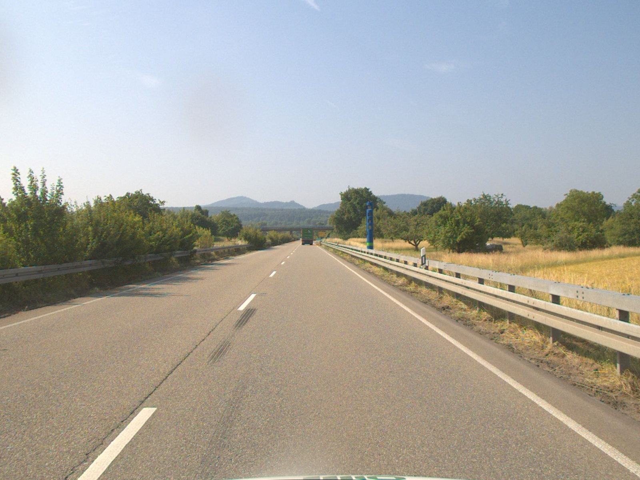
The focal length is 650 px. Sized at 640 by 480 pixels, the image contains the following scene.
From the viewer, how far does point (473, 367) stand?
7770 millimetres

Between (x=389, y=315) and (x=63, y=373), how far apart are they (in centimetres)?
726

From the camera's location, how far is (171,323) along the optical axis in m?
11.4

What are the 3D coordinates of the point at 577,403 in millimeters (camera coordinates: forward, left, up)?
(6152, -2447, -1485)

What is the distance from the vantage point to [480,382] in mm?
7033

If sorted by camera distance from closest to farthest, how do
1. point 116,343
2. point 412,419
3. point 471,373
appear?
point 412,419
point 471,373
point 116,343

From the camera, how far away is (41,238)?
1724 centimetres

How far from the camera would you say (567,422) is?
550 centimetres

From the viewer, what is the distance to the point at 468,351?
8.91 m

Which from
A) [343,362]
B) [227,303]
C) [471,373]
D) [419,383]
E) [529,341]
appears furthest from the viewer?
[227,303]

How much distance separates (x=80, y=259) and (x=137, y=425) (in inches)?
595

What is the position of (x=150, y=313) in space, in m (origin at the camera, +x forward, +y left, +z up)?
(12.94, 3.40, -1.40)

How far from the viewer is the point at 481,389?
665 cm

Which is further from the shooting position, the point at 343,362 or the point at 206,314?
the point at 206,314

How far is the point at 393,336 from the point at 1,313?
8.98 metres

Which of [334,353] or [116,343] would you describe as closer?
[334,353]

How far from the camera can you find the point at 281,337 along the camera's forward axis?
997 cm

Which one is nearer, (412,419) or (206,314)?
(412,419)

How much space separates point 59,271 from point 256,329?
31.2 ft

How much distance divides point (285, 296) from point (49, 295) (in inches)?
249

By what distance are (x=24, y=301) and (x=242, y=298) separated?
5.19 meters

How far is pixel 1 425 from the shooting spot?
526 cm

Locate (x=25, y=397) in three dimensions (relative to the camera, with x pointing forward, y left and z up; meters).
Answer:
(6.13, 2.80, -1.42)
